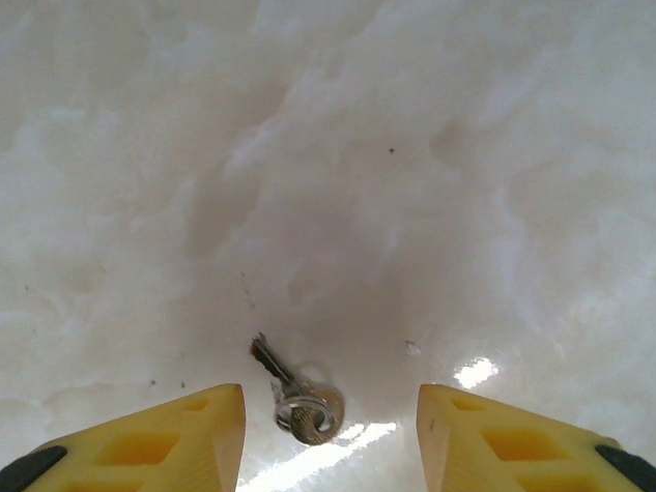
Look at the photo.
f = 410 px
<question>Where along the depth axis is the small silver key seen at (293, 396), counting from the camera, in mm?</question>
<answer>112mm</answer>
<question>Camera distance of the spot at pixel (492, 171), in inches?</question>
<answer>4.4in</answer>
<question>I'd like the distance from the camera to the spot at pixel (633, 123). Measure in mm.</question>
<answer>113mm</answer>
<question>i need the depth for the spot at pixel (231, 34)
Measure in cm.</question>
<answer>10.4cm</answer>
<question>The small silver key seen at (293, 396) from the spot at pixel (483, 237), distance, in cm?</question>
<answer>6.9cm</answer>
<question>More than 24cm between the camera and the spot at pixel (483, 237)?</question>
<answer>no</answer>
